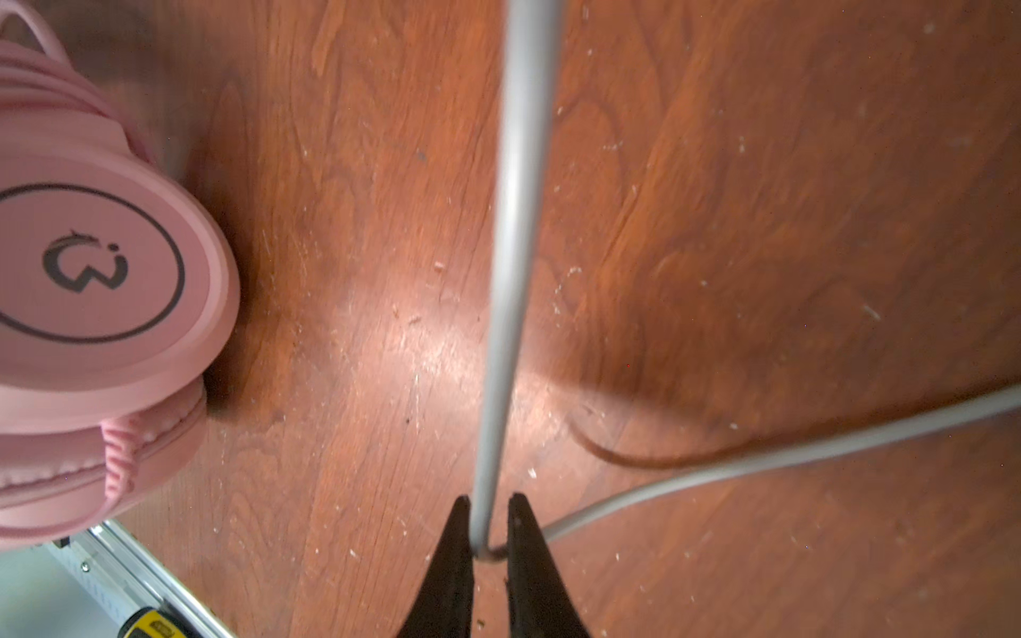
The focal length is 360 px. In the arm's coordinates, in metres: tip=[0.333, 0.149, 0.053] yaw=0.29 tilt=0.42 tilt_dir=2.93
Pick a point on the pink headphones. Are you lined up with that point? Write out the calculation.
Pink headphones: at (93, 277)
Spot straight below the gripper: (527, 424)
Offset right in the image ≈ -0.141 m
Offset up in the image ≈ 0.052 m
Image right, in the arm's axes = (cos(yaw), sin(yaw)) = (cos(0.29), sin(0.29)) = (0.958, 0.286)
Image up, in the arm's axes = (-sin(yaw), cos(yaw)) = (-0.286, 0.958)
Move = offset right * image right + offset up * image up = -0.141 * (0.958, 0.286) + 0.052 * (-0.286, 0.958) = (-0.150, 0.009) m
Target = tip + move = (0.333, 0.149) + (-0.150, 0.009) = (0.183, 0.158) m
Length of the move = sqrt((-0.150)^2 + 0.009^2) = 0.150 m
Lined up (within 0.02 m)? 0.150 >= 0.02, so no
